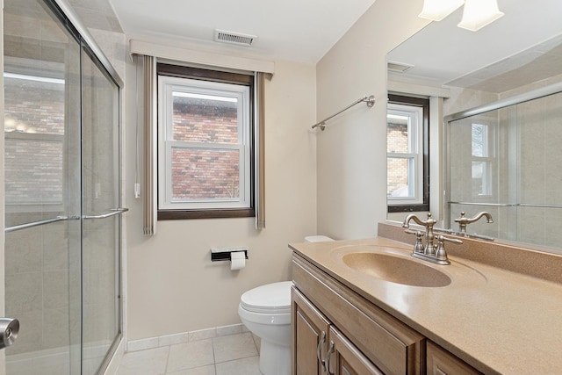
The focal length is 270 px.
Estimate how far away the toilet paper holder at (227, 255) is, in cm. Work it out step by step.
Opposite edges: (210, 256), (247, 253)
Physical size ~ 28.8 cm
Apparent size = sqrt((247 - 210)**2 + (256 - 253)**2) = 37 px
Distance = focal length * physical size / apparent size = 270 * 28.8 / 37 = 210.2 cm
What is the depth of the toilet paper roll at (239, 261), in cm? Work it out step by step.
Opposite edges: (238, 251), (238, 270)
Physical size ~ 14.3 cm
Apparent size = 270 - 251 = 19 px
Distance = focal length * physical size / apparent size = 270 * 14.3 / 19 = 203.2 cm
